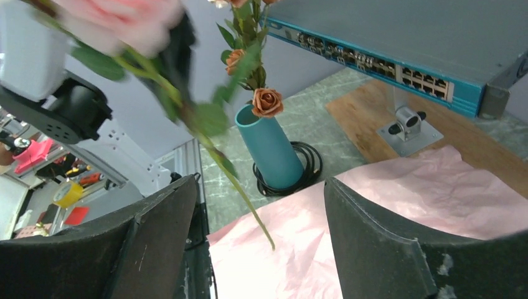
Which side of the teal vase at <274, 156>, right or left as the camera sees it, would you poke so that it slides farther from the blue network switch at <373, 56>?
Right.
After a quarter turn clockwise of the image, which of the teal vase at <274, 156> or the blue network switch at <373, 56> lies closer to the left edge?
The teal vase.
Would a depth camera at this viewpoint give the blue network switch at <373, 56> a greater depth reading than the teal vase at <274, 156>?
No.
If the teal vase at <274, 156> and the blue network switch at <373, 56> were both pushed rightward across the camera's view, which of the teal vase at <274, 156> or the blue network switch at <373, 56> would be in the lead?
The blue network switch.
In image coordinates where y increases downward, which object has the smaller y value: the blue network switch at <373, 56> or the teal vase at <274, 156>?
The blue network switch.
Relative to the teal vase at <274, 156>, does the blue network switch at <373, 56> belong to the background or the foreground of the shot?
The foreground.
